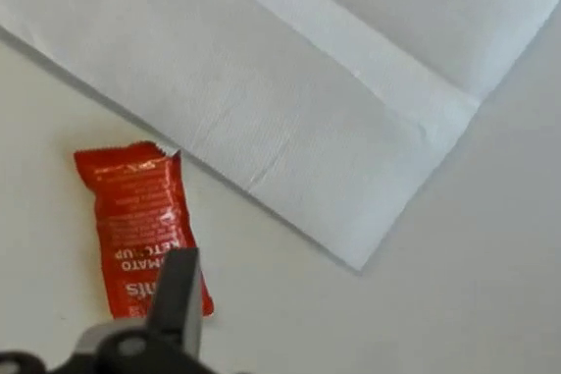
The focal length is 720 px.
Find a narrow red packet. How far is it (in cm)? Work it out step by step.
Position in the image: (132, 175)
Opposite edges: (99, 236), (187, 215)
Size in pixels = √((187 − 99)² + (236 − 215)²) = 90 px
True size ≈ 3.3 cm
Depth = focal length × true size ÷ size in pixels = 720 × 3.3 ÷ 90 = 26.4 cm
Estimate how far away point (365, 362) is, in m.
0.279
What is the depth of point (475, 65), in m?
0.256
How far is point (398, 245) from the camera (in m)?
0.270
